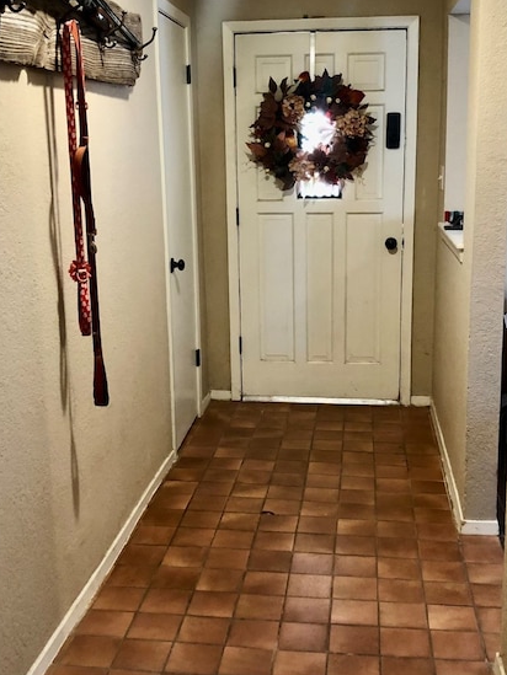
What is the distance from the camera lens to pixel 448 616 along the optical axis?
238 centimetres

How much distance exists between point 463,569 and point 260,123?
2.45m

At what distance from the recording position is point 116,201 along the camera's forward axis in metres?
2.70

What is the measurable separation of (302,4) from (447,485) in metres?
2.52

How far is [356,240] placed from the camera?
411 cm

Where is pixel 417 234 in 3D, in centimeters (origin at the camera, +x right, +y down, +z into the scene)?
(89, -56, 407)

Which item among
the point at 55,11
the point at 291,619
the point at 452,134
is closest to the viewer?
the point at 55,11

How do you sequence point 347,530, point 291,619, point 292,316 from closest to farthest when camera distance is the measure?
point 291,619 → point 347,530 → point 292,316

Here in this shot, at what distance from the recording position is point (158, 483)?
10.8 feet

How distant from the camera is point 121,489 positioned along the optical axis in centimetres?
280

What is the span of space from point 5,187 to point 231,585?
1.52 metres

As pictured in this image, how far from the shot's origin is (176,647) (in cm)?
227

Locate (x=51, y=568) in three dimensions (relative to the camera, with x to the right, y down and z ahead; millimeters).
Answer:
(-585, 667, 2196)

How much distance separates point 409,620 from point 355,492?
90cm

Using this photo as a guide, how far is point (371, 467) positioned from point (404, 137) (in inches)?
69.0

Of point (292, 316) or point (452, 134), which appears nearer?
point (452, 134)

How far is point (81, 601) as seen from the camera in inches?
95.6

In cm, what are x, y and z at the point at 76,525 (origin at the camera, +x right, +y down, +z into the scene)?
(-55, 59, 237)

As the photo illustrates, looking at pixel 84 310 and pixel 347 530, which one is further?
pixel 347 530

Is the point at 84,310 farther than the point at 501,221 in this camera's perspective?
No

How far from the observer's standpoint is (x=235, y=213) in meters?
4.16

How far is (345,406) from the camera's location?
4289mm

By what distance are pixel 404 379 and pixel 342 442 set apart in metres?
0.69
